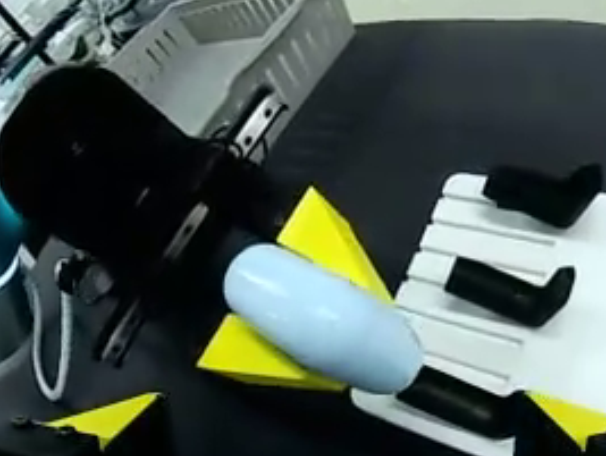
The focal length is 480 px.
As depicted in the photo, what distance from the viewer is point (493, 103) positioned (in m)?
0.32

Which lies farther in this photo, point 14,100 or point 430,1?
point 430,1

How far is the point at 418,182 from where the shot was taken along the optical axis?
31.6cm

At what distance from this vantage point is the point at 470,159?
0.996ft

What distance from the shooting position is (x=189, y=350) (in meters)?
0.34

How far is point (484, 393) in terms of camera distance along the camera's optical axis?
7.77 inches

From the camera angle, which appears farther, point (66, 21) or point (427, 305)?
point (66, 21)

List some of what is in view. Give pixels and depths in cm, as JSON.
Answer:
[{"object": "pale blue earbud case", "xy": [323, 321], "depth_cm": 10.6}]

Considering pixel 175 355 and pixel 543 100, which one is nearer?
pixel 543 100

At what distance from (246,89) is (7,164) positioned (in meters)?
0.26

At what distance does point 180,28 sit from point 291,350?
2.160 feet

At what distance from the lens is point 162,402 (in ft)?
0.35

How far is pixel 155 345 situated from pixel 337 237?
0.872 ft

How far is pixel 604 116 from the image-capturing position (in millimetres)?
266

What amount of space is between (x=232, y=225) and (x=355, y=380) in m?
0.10

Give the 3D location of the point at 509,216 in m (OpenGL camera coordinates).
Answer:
(0.118, 0.007, -0.259)

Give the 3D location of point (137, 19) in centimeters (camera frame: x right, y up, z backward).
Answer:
(-86.8, 105.6, -219.2)

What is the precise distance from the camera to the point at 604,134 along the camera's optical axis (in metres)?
0.26
